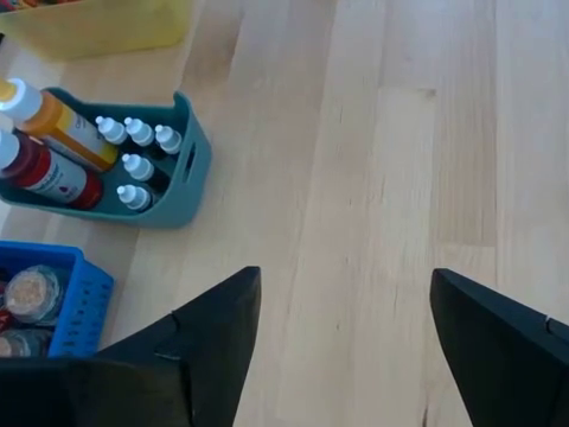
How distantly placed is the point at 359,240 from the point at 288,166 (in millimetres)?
86

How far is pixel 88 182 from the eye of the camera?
334 millimetres

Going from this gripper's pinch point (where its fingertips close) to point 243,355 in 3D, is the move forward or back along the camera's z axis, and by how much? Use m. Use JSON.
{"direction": "back", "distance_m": 0.019}

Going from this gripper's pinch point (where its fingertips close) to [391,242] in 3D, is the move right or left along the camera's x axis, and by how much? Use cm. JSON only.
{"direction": "right", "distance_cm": 6.2}

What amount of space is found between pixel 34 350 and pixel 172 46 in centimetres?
29.5

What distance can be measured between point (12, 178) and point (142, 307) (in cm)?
13.1

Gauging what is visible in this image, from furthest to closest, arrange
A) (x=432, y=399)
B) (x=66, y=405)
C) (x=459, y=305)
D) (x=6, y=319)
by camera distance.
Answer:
(x=6, y=319) > (x=432, y=399) > (x=459, y=305) > (x=66, y=405)

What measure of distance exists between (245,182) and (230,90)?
9.6 cm

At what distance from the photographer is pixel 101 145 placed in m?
0.338

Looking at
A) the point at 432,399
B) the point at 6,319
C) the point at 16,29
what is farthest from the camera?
the point at 16,29

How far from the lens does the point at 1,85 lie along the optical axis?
0.269 meters

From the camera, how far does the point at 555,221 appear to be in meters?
0.256

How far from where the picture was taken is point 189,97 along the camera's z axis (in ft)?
1.206

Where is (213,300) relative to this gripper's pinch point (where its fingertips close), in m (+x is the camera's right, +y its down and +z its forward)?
(-0.032, -0.002, -0.026)

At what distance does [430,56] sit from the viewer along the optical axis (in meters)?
0.321

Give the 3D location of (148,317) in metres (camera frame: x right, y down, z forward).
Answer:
(-0.105, 0.081, 0.306)

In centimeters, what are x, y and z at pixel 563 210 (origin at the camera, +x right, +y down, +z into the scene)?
(19.7, -0.2, 25.6)

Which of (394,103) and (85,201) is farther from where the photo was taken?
(85,201)

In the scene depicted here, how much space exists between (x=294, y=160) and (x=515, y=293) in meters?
0.190

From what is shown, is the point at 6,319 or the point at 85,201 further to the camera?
the point at 85,201

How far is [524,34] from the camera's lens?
12.08 inches

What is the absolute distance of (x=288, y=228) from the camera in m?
0.301

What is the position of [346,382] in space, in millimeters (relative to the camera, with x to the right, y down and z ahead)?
(42, 114, 255)

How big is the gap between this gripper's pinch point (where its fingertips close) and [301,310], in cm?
17.7

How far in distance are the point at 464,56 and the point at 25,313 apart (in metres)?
0.383

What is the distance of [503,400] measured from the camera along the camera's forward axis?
7.0 centimetres

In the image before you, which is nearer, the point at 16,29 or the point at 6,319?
the point at 6,319
